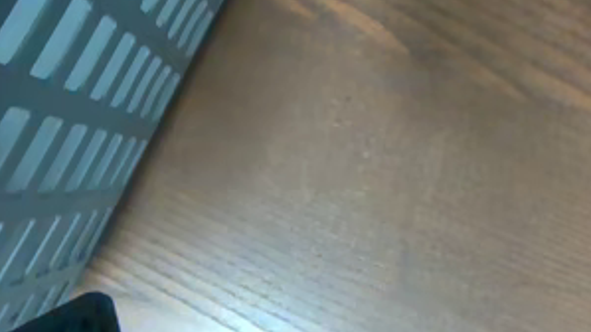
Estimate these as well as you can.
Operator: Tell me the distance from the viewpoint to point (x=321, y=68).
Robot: ~37.5 centimetres
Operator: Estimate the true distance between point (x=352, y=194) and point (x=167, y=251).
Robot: ~10.6 centimetres
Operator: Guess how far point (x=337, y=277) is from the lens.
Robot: ~36.8 centimetres
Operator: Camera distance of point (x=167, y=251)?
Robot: ~37.7 centimetres
